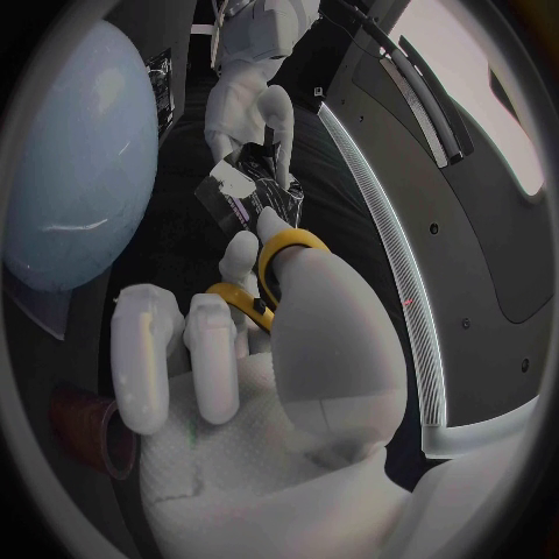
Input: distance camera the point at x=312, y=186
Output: 1.117 m
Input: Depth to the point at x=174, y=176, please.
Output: 0.674 m
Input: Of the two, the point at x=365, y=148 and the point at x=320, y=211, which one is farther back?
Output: The point at x=365, y=148
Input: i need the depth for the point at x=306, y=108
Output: 2.007 m
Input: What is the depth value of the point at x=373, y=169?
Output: 1.282 m
